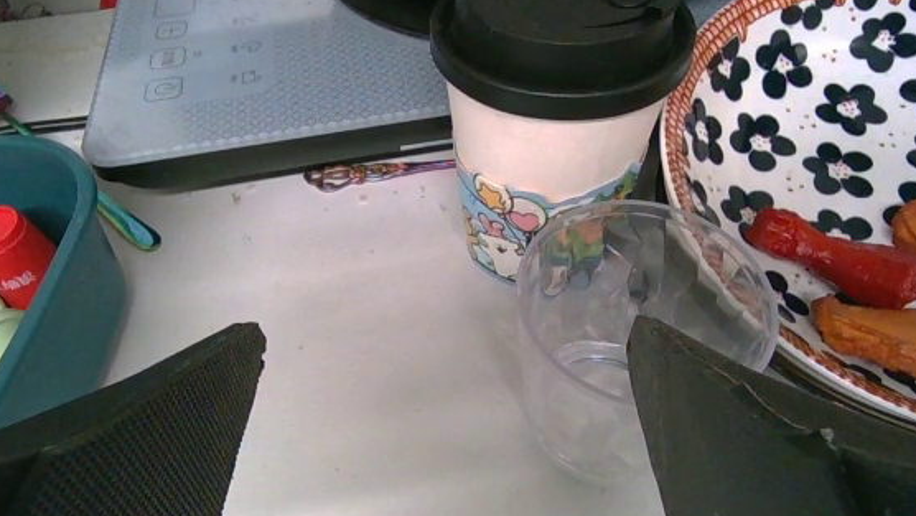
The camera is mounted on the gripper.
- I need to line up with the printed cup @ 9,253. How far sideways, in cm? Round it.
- 17 centimetres to the left
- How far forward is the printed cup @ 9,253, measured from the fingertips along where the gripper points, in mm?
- 83 millimetres
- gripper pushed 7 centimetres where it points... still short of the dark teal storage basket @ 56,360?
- no
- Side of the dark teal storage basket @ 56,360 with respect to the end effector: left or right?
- left
